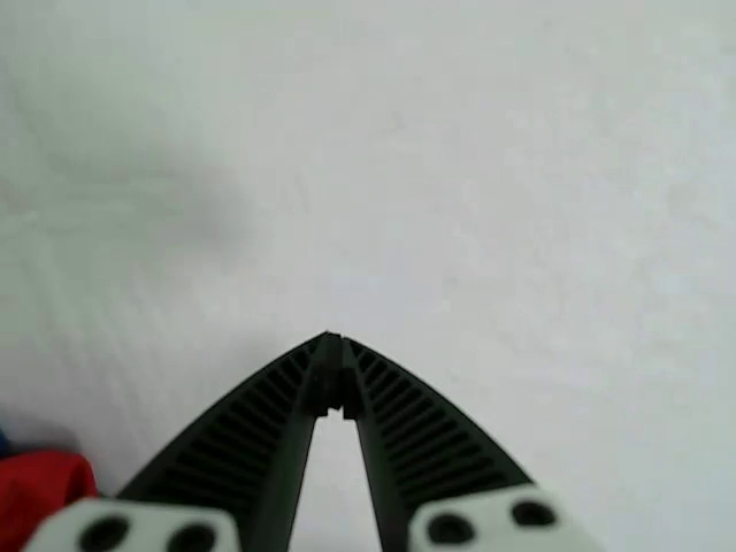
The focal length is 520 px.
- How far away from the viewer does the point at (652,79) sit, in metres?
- Roughly 0.142 m.
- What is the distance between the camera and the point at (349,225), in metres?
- 0.159 m.
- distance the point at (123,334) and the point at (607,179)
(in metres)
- Looks like 0.161 m.
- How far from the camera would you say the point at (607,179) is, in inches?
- Approximately 6.0 in.
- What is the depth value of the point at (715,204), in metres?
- It's roughly 0.156 m from the lens.
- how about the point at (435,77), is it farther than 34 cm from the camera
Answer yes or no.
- no
